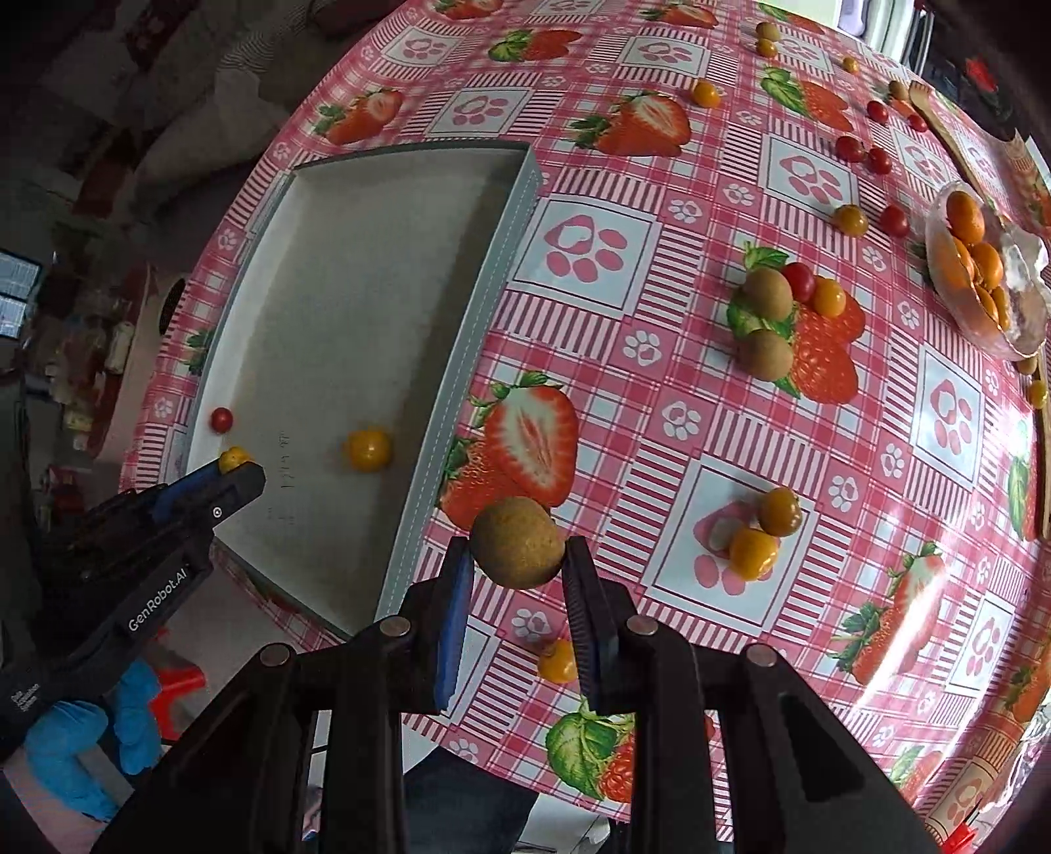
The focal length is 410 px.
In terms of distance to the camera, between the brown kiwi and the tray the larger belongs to the tray.
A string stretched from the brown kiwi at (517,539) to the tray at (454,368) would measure 10 centimeters.
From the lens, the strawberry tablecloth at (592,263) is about 20 centimeters away.
